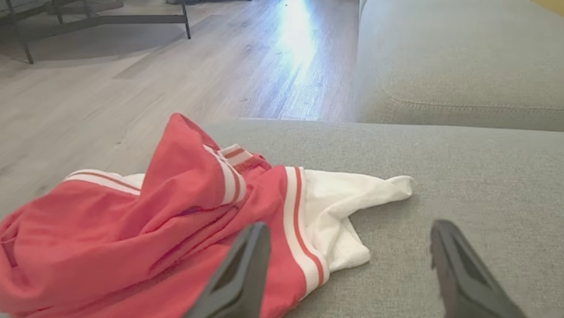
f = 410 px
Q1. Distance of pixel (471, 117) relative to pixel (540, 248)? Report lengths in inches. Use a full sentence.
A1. The segment joining pixel (540, 248) and pixel (471, 117) has a length of 15in.

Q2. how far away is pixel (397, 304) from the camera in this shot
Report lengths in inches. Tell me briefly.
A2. Looking through the camera, pixel (397, 304) is about 9in away.

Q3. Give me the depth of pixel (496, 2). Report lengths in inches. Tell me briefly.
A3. The depth at pixel (496, 2) is 45in.

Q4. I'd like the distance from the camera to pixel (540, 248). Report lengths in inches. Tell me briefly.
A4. The camera sees pixel (540, 248) at a depth of 10in.

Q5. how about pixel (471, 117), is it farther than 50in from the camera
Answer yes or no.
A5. no

